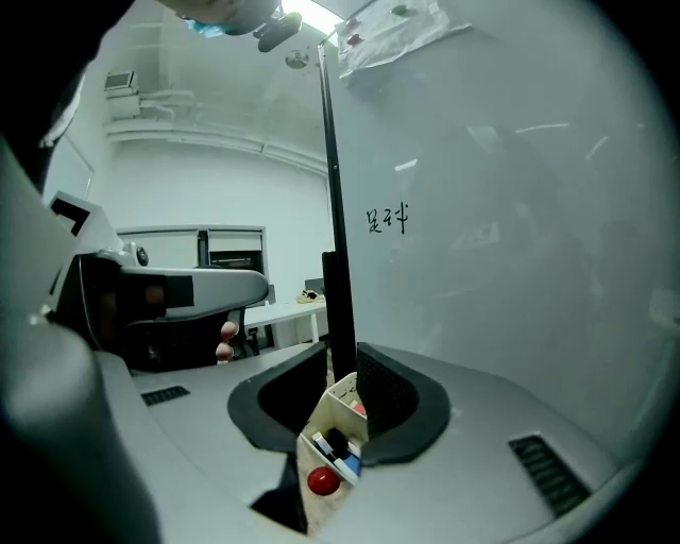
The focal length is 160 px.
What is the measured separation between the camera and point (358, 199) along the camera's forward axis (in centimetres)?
17.8

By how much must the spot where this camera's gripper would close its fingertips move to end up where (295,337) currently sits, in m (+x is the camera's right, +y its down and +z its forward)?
(-0.655, 0.963, 2.076)

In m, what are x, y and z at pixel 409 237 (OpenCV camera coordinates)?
(0.063, -0.028, 0.140)

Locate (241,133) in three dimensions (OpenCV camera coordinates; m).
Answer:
(-1.261, -1.704, 1.472)

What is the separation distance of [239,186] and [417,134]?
242.9cm

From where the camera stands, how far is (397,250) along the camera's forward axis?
150 mm

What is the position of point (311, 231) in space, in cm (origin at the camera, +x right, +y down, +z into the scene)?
(-47.1, -58.8, 249.9)

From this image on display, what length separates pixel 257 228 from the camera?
2.030m

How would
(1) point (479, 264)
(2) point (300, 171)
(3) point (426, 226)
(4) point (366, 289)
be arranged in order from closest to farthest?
(1) point (479, 264)
(3) point (426, 226)
(4) point (366, 289)
(2) point (300, 171)

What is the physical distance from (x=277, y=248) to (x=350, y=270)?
218.3 cm

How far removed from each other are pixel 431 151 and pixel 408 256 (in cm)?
9.9

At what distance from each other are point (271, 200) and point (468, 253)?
2.476 meters

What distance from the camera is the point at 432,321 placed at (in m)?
0.130

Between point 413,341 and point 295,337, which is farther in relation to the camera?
point 295,337

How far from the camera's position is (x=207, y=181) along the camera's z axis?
1.545 m

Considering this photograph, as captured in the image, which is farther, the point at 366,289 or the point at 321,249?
the point at 321,249

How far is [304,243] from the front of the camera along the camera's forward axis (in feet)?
7.912

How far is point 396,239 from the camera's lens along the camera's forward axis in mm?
150

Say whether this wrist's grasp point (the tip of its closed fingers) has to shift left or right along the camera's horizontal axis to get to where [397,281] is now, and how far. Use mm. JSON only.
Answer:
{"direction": "right", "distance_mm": 63}

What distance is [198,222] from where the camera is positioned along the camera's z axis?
1.523 metres

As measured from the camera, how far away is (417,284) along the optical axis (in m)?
0.139

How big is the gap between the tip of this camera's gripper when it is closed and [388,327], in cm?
8.3

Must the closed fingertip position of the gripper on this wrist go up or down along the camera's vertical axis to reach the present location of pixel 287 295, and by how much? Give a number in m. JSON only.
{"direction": "down", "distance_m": 0.346}

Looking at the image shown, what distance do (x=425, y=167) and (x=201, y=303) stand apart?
0.655 ft

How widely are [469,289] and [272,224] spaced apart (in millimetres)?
2370

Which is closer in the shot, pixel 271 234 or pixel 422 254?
pixel 422 254

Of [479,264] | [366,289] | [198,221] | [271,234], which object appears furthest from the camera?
[271,234]
